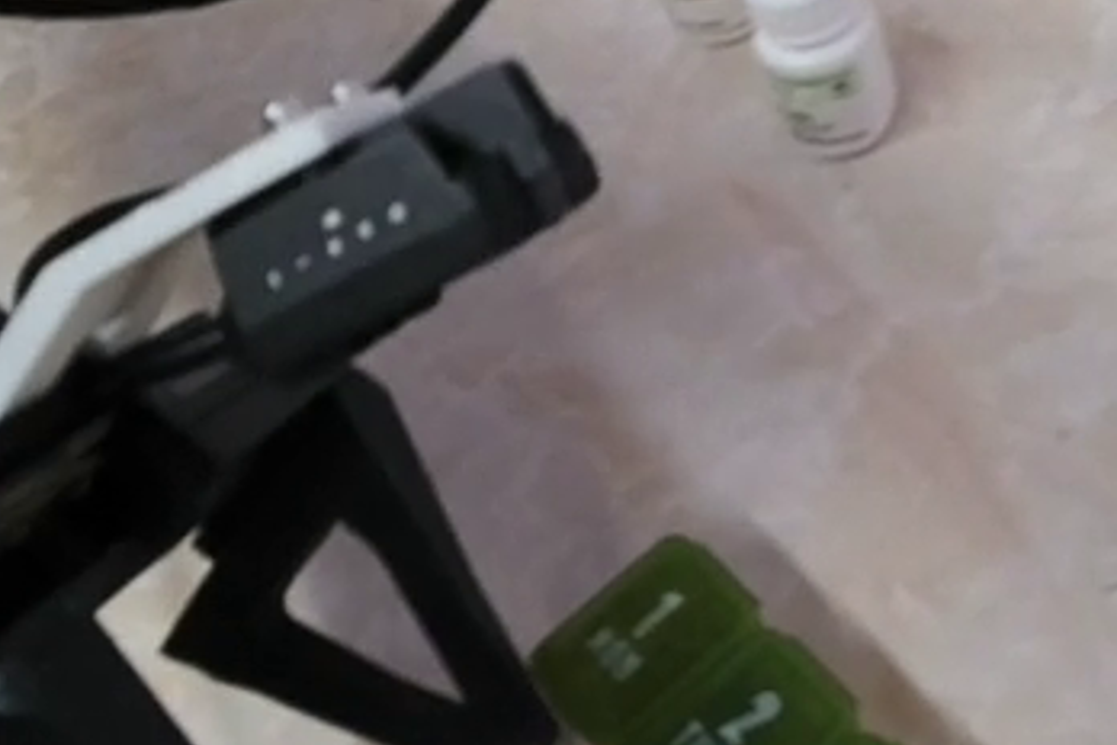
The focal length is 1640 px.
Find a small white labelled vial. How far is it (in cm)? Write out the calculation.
Location: (823, 49)
Opposite edges: (765, 66), (878, 21)
Size in the image = sqrt((878 - 765)^2 + (66 - 21)^2) = 122 px
True size ≈ 2.8 cm
Depth = focal length * true size / size in the image = 1640 * 2.8 / 122 = 37.6 cm
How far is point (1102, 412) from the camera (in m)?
0.335
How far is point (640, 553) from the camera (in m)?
0.348
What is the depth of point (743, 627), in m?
0.302
